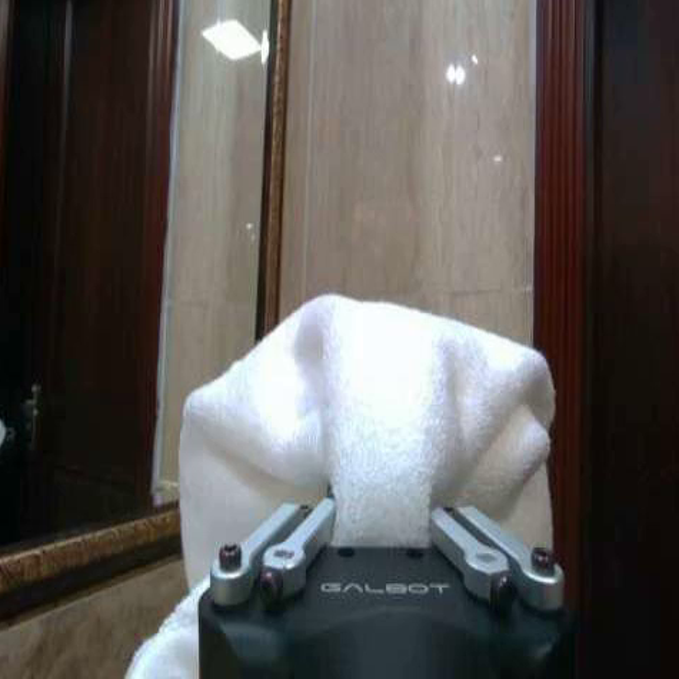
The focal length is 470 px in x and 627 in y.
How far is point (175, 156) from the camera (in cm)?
96.4
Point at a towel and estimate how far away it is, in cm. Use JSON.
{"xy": [415, 410], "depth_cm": 19.2}
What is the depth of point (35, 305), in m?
1.271
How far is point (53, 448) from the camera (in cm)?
118.9
